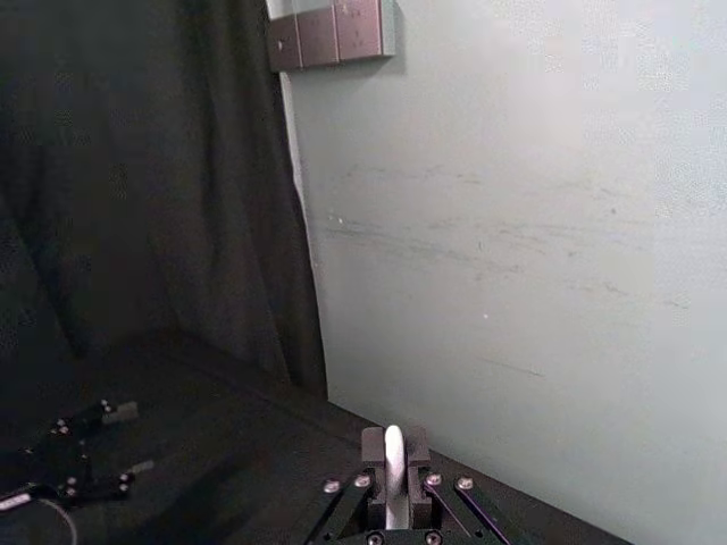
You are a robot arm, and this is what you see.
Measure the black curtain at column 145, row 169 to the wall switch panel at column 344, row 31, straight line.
About 438 mm
